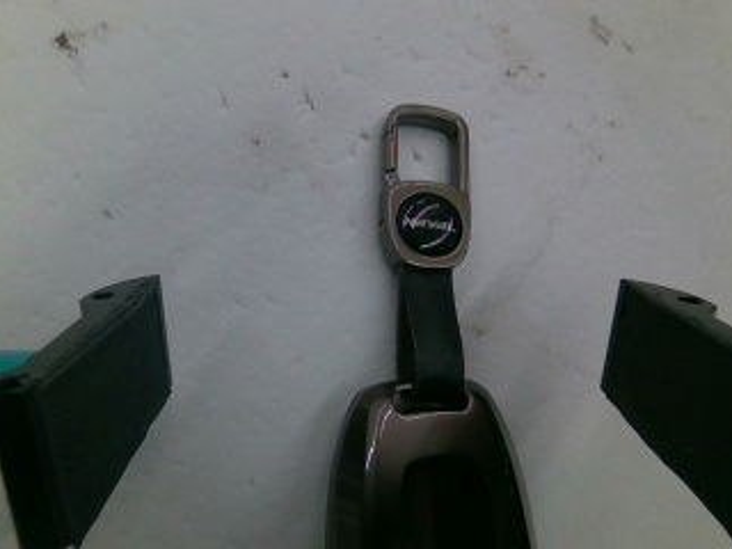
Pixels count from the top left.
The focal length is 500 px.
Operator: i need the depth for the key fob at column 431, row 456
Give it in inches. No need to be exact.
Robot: 4 in
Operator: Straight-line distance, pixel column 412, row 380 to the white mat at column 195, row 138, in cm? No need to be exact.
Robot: 7 cm
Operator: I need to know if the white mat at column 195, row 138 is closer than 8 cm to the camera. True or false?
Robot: false
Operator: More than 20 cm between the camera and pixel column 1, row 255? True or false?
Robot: false
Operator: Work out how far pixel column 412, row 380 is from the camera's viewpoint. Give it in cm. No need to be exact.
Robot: 10 cm
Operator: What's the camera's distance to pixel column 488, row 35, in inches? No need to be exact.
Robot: 6 in
